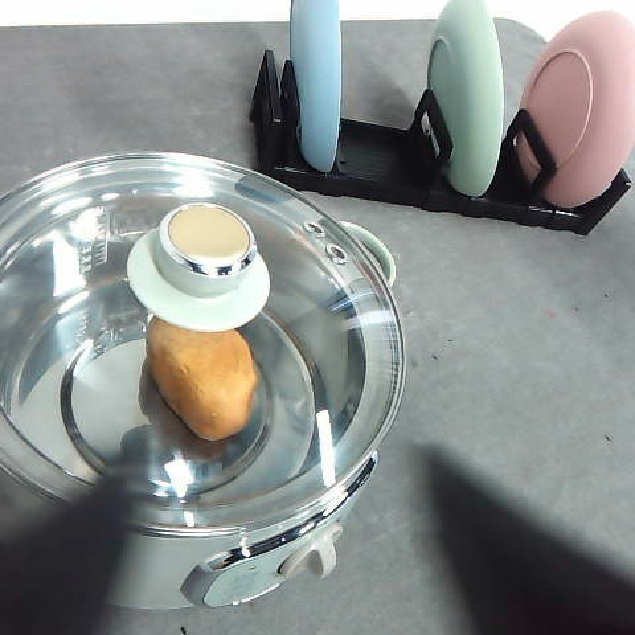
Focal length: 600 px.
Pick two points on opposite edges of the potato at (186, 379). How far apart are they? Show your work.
True size ≈ 6.7 cm
Edges: (150, 374), (255, 390)
Size in pixels = √((255 - 150)² + (390 - 374)²) = 106 px
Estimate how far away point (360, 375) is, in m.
0.357
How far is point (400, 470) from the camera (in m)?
0.461
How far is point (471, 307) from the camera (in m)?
0.595
